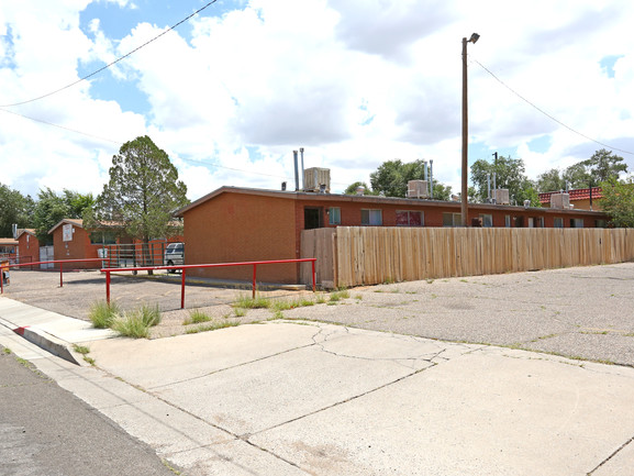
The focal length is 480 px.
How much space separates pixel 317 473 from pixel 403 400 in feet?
5.05

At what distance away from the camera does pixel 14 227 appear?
181ft

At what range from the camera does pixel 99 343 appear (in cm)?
818

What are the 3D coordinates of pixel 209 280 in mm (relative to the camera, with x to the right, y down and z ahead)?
(-4629, 1843, 20751)

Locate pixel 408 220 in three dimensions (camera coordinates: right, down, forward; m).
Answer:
(4.18, -0.80, 22.18)

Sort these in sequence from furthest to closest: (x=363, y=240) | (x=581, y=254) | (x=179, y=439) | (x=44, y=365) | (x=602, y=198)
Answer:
(x=602, y=198) > (x=581, y=254) > (x=363, y=240) > (x=44, y=365) > (x=179, y=439)

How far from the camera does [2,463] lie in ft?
12.4

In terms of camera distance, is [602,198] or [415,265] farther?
[602,198]

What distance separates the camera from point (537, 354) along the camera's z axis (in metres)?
6.14

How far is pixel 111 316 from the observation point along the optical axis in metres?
9.49

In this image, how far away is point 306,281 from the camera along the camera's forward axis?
16575 mm

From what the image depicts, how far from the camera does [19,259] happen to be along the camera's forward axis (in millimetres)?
49565

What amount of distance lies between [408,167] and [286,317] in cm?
5546

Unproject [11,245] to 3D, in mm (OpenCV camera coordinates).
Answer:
(-39979, 1010, 62909)

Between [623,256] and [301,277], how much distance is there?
21.1 metres

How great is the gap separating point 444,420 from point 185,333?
5.53 meters

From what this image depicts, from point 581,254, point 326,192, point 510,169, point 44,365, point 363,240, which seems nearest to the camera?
point 44,365

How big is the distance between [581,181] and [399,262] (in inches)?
2743

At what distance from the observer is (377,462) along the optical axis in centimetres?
374

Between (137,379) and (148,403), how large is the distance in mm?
1052

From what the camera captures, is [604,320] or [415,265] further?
[415,265]

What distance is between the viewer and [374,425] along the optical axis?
4.39m

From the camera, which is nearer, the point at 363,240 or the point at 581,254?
the point at 363,240
